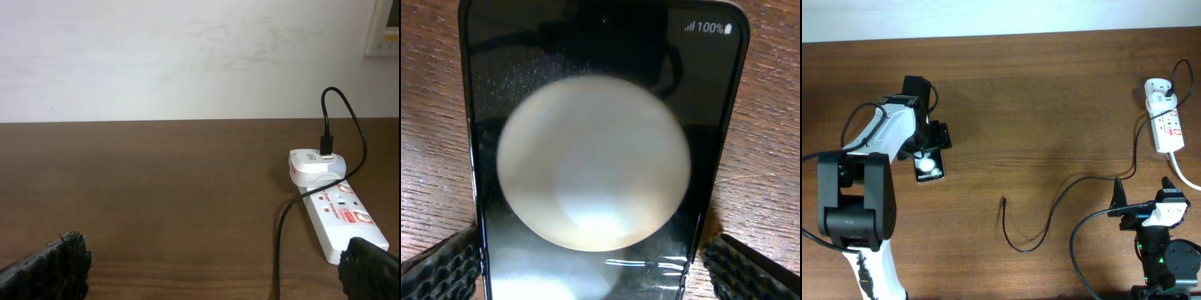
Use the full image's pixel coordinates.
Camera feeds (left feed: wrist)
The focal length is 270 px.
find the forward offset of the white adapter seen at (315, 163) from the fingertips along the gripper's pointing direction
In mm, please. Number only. 242
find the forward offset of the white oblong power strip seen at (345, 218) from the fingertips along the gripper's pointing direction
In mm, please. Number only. 176
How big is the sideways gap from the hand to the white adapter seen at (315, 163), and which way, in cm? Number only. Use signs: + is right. +12.6
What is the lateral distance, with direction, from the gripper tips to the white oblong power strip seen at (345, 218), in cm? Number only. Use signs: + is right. +14.5
